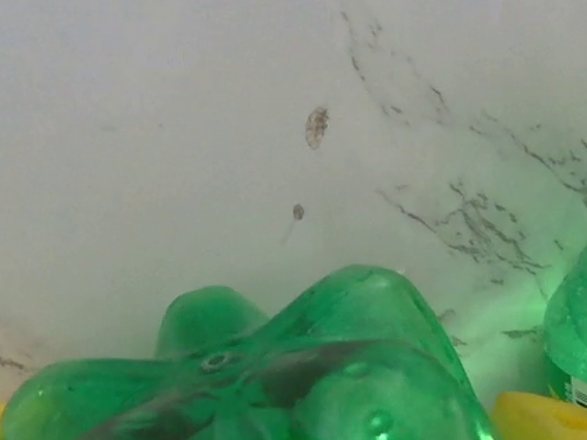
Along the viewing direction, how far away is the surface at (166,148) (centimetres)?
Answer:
Somewhere near 9.1 cm.
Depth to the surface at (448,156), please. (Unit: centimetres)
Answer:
Approximately 11.2 cm.
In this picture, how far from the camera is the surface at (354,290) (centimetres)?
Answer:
Its depth is about 8.8 cm.
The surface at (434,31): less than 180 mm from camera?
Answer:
yes
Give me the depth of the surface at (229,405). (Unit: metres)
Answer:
Roughly 0.064 m.
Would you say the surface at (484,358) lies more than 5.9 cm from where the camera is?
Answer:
yes
